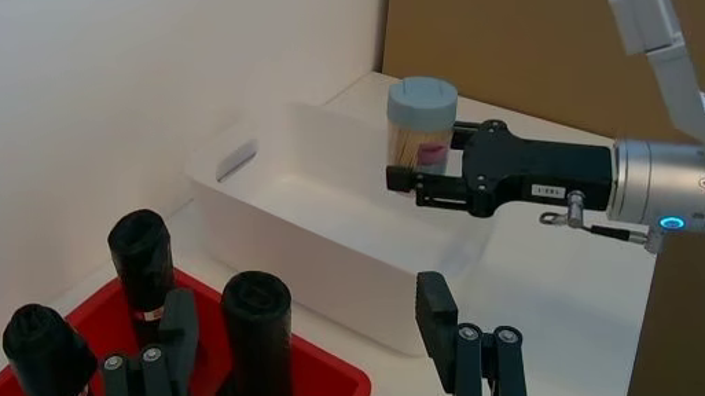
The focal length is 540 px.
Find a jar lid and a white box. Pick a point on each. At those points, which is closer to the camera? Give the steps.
Jar lid: at (421, 101), depth: about 39.0 cm
White box: at (298, 206), depth: about 67.8 cm
Comparison: 39.0 < 67.8
Closer to the camera: jar lid
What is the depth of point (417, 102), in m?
0.39
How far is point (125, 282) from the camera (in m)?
0.41
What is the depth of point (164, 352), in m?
0.15
